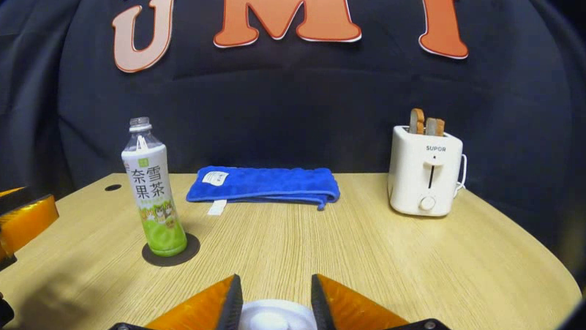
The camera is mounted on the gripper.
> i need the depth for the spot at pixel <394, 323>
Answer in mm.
The spot at pixel <394, 323> sits about 72 millimeters away.
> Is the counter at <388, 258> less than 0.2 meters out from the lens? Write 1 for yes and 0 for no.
0
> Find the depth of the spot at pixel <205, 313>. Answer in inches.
About 3.3 inches from the camera.
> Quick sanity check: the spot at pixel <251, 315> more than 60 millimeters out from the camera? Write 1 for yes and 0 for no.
1
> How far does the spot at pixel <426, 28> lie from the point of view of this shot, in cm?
44.1 centimeters.
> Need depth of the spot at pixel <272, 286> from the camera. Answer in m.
Close to 0.238 meters.
